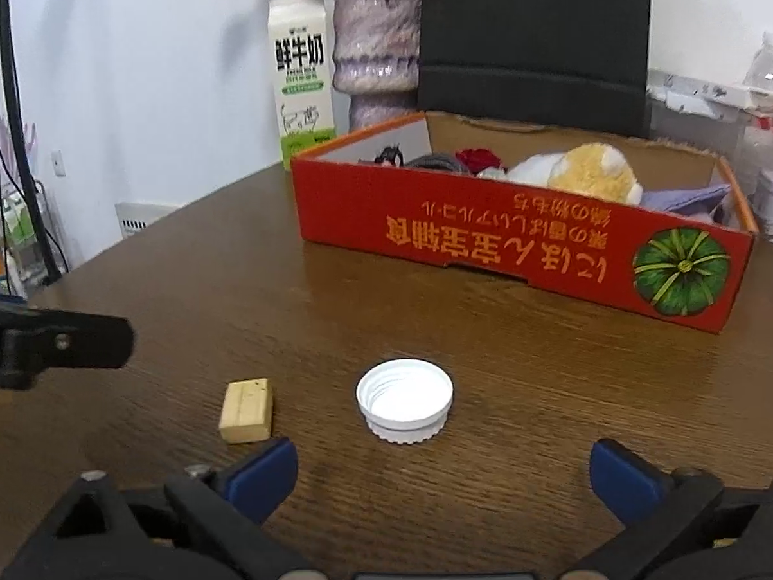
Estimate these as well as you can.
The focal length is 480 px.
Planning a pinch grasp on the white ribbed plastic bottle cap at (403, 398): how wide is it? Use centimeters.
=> Approx. 4.0 centimeters.
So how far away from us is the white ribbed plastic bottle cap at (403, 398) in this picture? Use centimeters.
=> Approx. 19.9 centimeters.
